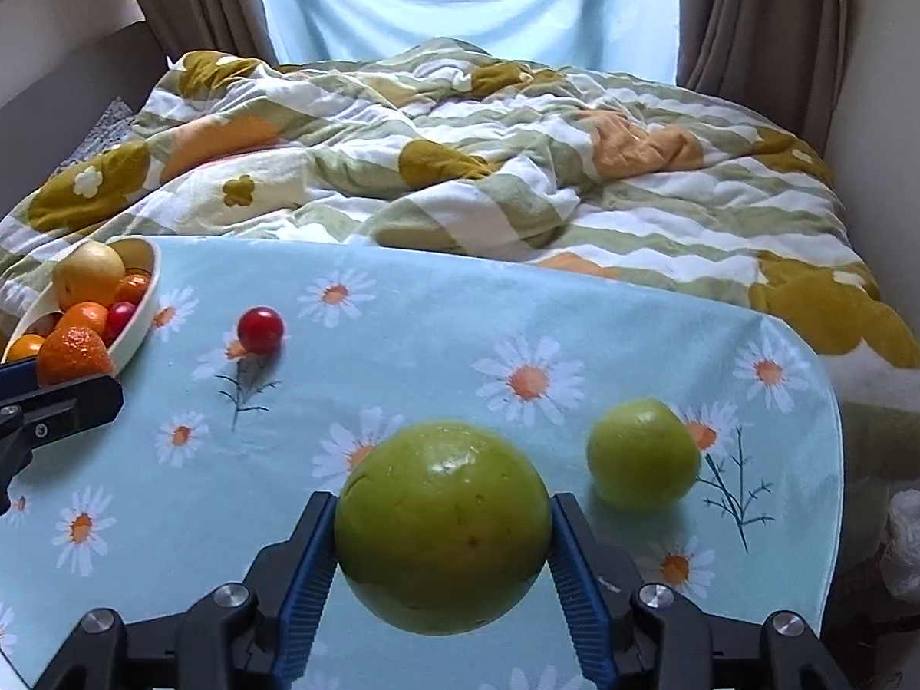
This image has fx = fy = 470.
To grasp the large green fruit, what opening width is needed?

5.2 centimeters

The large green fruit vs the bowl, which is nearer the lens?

the large green fruit

